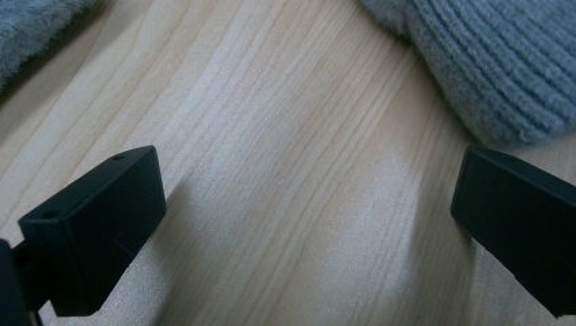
<question>Looking at this photo, what's the depth of the spot at (389, 144)?
1) 10.5 centimetres 2) 6.3 centimetres 3) 3.7 centimetres 4) 17.5 centimetres</question>
<answer>1</answer>
<question>Does the spot at (79, 207) or the spot at (338, 280) sit farther from the camera?
1) the spot at (338, 280) 2) the spot at (79, 207)</question>
<answer>1</answer>
<question>I'd like the distance from the camera to the spot at (428, 230).
1) 9.4 centimetres 2) 15.4 centimetres</question>
<answer>1</answer>
<question>Say which is nearer to the lens: the ribbed cuff at (489, 61) or the spot at (338, 60).
1) the ribbed cuff at (489, 61) 2) the spot at (338, 60)</question>
<answer>1</answer>
<question>I'd like the distance from the camera to the spot at (389, 179).
1) 10.0 centimetres 2) 3.4 centimetres 3) 5.8 centimetres 4) 2.0 centimetres</question>
<answer>1</answer>
